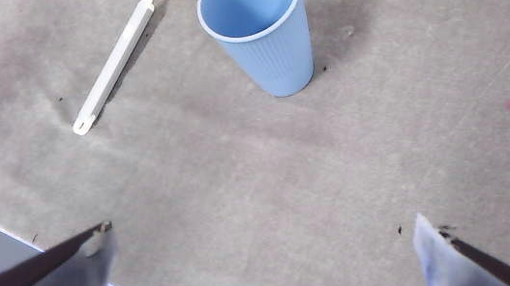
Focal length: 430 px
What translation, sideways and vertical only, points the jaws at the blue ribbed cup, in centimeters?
Left by 1.6 cm, then up by 5.5 cm
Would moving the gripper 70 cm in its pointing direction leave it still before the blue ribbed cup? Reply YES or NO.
NO
